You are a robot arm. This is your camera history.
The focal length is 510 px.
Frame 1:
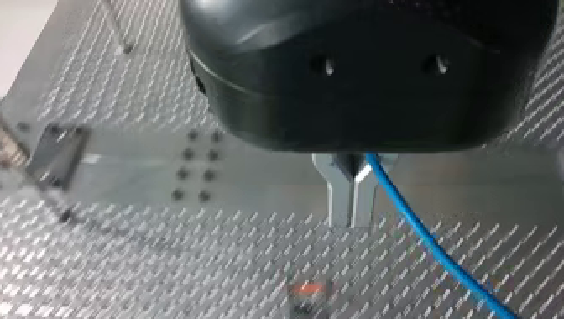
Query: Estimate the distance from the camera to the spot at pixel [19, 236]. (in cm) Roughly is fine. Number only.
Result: 56
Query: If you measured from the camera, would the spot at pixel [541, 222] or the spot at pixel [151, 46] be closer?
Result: spot at pixel [541, 222]
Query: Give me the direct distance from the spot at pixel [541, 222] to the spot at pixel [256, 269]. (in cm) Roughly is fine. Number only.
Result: 31
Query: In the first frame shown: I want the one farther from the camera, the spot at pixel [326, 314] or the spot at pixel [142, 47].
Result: spot at pixel [142, 47]
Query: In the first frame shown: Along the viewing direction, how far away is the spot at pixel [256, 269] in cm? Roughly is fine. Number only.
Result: 52
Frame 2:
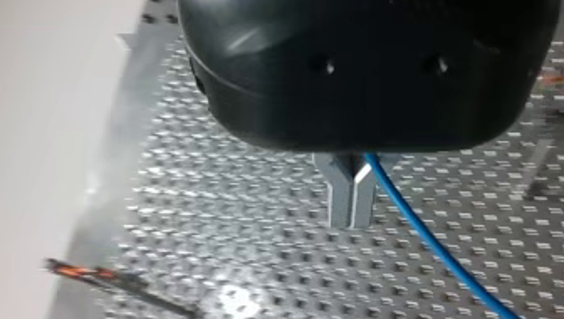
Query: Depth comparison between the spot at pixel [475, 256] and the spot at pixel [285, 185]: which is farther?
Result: spot at pixel [285, 185]
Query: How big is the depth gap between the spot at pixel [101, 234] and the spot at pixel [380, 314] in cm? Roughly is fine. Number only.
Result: 9
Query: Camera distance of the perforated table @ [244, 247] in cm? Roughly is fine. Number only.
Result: 46
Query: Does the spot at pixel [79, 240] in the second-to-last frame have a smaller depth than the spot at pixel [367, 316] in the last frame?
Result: No
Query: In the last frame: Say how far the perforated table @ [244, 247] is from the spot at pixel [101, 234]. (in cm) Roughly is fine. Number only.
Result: 14
